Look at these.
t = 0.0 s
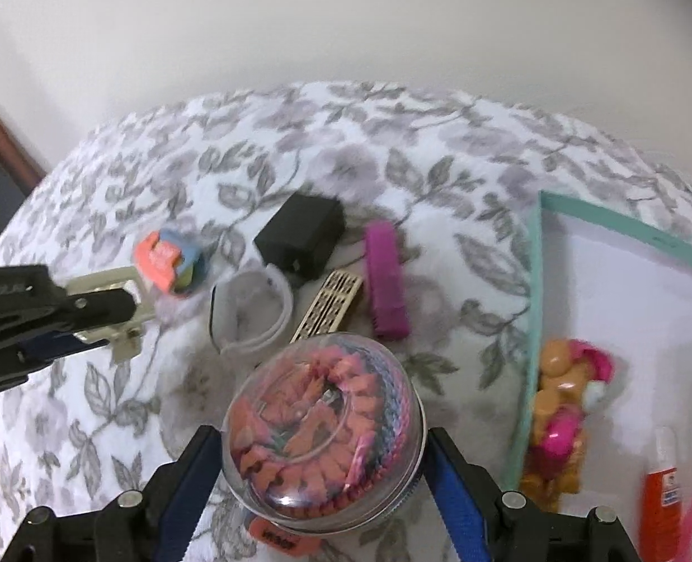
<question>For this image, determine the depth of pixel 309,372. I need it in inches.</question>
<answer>~4.5 inches</answer>
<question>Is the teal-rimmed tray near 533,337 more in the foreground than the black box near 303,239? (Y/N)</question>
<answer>Y</answer>
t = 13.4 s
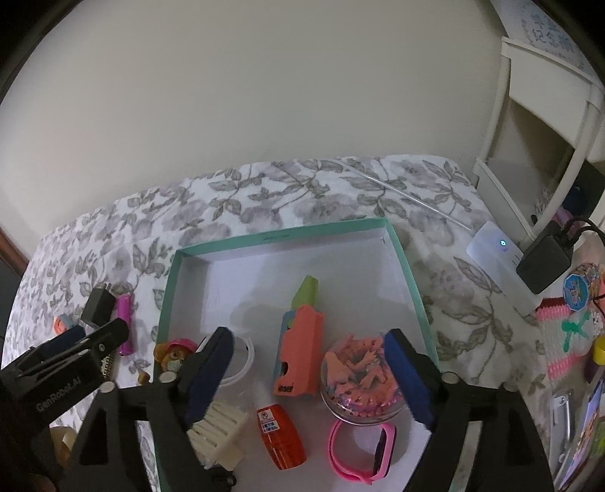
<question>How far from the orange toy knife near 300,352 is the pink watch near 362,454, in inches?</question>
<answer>~3.9 inches</answer>
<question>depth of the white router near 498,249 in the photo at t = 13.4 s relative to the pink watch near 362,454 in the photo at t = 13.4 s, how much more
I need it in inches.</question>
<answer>~2.3 inches</answer>
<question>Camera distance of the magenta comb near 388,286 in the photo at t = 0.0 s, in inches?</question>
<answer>~7.7 inches</answer>
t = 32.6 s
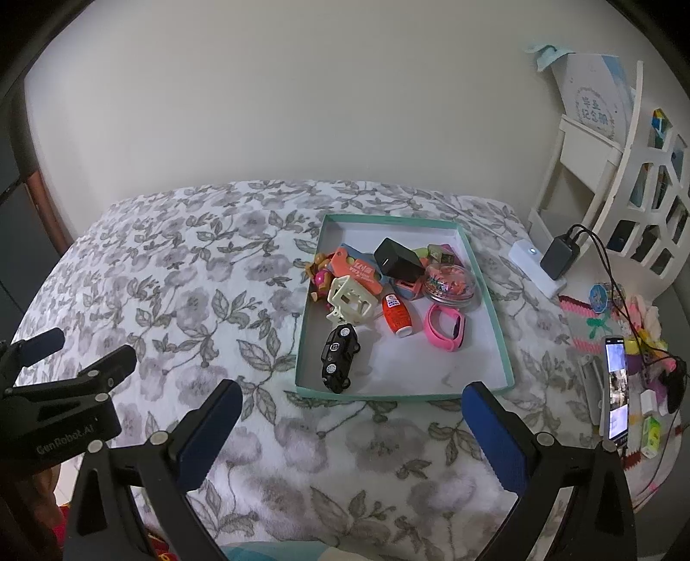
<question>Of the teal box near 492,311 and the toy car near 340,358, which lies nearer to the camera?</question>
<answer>The toy car</answer>
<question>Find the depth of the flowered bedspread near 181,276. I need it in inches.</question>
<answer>~14.5 inches</answer>
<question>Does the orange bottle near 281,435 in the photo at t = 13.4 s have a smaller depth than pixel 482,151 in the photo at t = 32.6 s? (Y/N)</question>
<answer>Y</answer>
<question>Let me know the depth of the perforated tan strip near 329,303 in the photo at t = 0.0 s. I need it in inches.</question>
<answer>~7.4 inches</answer>
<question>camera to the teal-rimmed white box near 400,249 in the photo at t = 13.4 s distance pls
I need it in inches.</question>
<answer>~7.9 inches</answer>
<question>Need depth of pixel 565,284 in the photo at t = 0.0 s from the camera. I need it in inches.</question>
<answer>~7.2 inches</answer>
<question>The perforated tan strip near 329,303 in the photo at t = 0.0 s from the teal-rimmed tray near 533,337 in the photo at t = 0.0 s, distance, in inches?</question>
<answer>~4.3 inches</answer>
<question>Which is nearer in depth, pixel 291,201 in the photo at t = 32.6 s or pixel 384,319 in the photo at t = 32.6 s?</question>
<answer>Pixel 384,319 in the photo at t = 32.6 s</answer>
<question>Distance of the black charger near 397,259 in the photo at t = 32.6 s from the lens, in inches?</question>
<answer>~11.3 inches</answer>
